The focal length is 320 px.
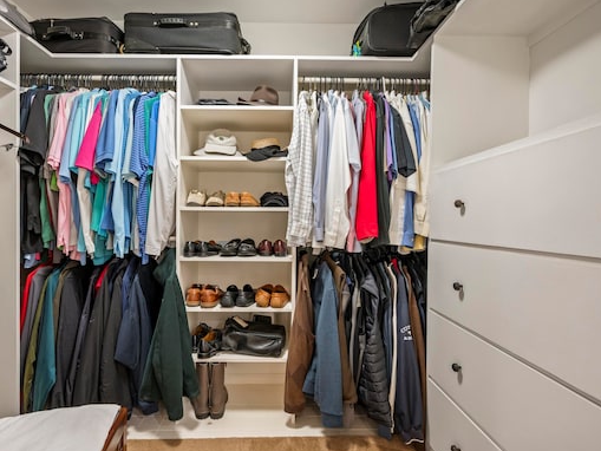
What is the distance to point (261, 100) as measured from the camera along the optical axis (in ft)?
5.66

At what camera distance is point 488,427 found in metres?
1.13

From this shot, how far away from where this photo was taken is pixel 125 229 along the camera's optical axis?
1504 mm

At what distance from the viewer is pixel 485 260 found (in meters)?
1.17

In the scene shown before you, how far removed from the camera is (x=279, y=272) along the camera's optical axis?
2.08 metres

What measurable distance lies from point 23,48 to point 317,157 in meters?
1.57

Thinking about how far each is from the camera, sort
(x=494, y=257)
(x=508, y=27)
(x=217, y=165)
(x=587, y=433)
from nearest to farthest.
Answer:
(x=587, y=433), (x=494, y=257), (x=508, y=27), (x=217, y=165)

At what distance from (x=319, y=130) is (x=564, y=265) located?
1.09 metres

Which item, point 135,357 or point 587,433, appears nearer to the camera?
point 587,433

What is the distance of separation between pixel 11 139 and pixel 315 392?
1844 mm

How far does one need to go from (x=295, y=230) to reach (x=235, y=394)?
1.11 m

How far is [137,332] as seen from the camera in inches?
60.3

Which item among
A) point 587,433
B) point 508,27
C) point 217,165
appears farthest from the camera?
point 217,165

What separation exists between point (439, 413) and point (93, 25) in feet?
8.19

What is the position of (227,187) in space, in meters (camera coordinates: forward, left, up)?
(2.02, 0.47, 0.24)

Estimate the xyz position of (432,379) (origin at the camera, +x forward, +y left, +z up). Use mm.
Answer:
(1502, -587, -695)

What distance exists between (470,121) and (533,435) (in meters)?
1.20

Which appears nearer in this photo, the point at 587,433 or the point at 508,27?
the point at 587,433

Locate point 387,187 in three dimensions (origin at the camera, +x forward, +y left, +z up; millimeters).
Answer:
(1600, -413, 184)

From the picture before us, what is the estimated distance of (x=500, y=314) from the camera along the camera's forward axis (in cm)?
110

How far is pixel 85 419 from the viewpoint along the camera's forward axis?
98 cm

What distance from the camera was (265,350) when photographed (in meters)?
1.69
